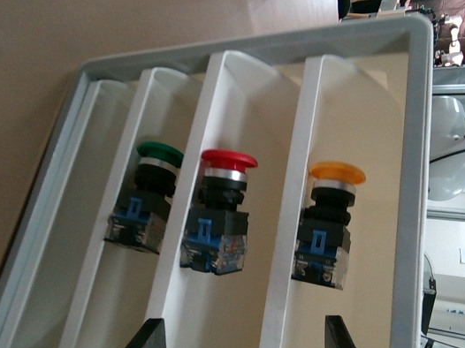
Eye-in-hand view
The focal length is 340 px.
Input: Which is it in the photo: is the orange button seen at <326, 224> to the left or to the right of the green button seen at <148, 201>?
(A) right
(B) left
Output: A
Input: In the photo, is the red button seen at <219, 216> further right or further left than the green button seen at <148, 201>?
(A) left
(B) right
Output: B
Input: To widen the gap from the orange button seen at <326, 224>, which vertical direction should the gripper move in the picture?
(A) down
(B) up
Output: A
